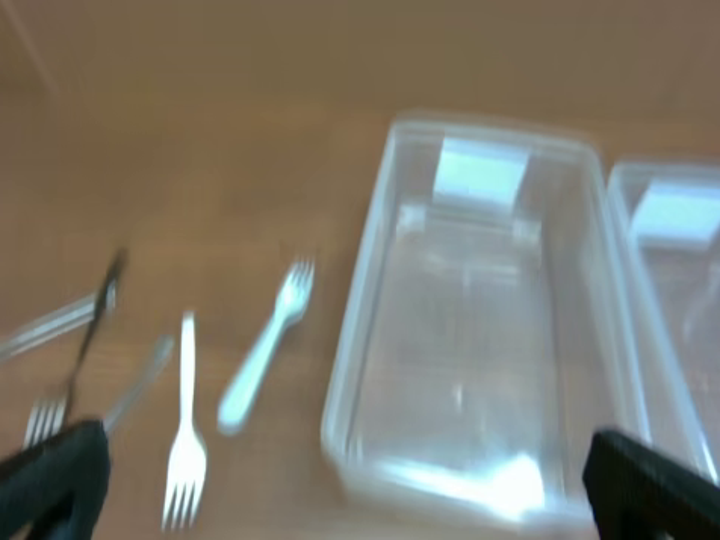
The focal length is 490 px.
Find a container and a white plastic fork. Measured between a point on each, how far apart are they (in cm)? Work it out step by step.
Container: pixel (484, 374), depth ≈ 40.7 cm
White plastic fork: pixel (188, 451), depth ≈ 36.2 cm
Difference in the image plane ≈ 23.6 cm
Depth difference = 40.7 - 36.2 = 4.5 cm
Distance = √(difference in the image plane² + depth difference²) = √(23.6² + 4.5²) = 24.0 cm
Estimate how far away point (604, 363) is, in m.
0.41
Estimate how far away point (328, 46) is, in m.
0.59
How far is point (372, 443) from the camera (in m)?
0.37
